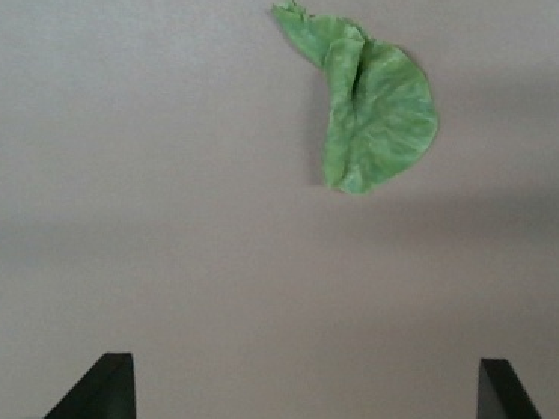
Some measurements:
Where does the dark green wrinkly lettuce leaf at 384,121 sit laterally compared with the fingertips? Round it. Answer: Right by 4 cm
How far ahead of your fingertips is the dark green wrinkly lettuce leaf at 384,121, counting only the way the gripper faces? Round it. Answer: ~26 cm
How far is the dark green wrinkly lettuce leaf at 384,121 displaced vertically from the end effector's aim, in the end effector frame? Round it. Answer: Up by 7 cm
